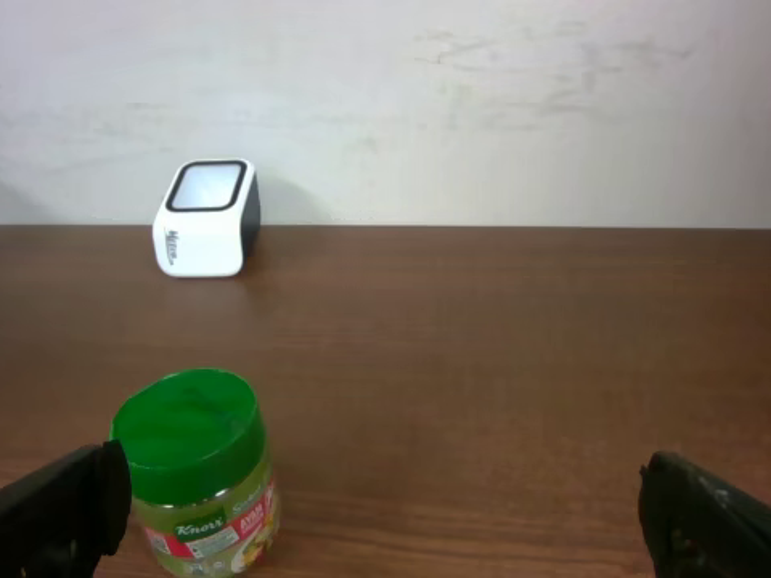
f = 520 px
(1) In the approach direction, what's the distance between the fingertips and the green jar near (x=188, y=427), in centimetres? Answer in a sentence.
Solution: The green jar near (x=188, y=427) lies ahead of the gripper tips, along the gripper axis, by 11.1 centimetres.
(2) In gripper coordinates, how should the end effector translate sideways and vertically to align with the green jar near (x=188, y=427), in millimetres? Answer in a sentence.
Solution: The alignment correction needed for the green jar near (x=188, y=427) in the gripper's frame is 81 millimetres to the left and 81 millimetres down.
